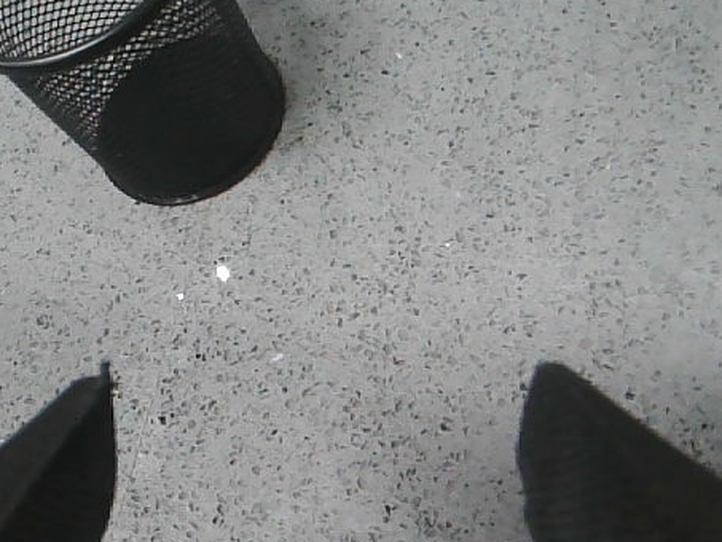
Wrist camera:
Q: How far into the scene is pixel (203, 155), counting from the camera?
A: 0.285m.
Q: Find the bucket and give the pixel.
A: (112, 27)
